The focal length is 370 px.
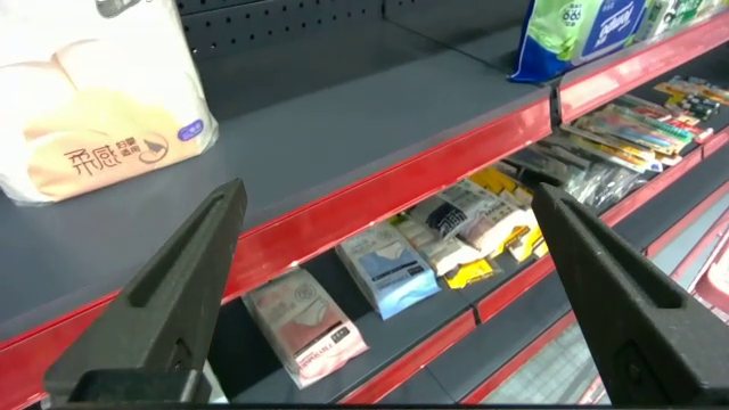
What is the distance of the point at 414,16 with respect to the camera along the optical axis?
1.908 feet

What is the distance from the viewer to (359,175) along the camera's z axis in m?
0.297

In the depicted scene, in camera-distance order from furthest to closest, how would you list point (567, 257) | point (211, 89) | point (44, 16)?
point (211, 89), point (44, 16), point (567, 257)

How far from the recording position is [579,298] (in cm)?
10.1

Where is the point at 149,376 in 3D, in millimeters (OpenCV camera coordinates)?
(-37, 28, 65)

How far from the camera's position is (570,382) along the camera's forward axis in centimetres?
103.4

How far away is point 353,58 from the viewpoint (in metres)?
0.464

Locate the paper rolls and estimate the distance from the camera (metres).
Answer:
[91,103], 0.260 metres

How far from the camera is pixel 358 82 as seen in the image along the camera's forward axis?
0.414 metres

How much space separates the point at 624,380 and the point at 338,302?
2.052 ft

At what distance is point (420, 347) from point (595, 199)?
0.545m

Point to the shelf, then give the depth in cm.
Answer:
(376,114), 35.8 cm

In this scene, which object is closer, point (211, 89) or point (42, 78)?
point (42, 78)

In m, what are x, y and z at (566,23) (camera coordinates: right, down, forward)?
(0.198, -0.182, 0.351)

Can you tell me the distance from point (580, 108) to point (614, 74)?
0.229 feet

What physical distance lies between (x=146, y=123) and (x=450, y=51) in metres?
0.361

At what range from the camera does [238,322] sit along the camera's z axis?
0.678 metres

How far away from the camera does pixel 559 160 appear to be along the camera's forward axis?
0.875m

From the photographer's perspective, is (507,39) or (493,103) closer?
(493,103)
